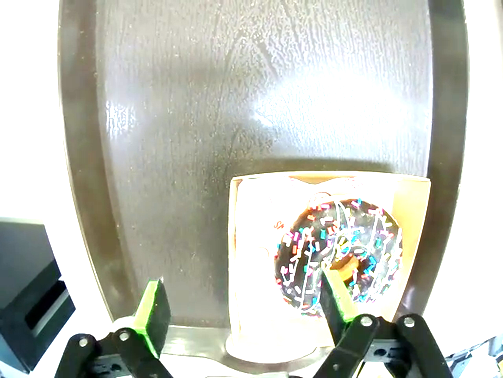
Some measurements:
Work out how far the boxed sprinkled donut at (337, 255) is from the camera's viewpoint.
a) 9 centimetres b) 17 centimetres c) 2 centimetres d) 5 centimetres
b
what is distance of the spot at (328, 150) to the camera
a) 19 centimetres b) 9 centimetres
a
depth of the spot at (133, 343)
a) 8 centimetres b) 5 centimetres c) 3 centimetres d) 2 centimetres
a
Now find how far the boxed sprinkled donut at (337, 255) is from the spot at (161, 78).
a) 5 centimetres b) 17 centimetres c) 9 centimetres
b
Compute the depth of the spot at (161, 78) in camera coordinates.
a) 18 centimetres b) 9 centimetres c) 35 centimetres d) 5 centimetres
a
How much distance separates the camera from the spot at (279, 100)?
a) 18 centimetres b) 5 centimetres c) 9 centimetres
a
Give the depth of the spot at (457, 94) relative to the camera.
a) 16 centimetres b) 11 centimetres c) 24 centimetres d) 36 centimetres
a
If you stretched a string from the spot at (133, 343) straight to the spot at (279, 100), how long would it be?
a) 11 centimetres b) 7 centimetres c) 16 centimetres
c
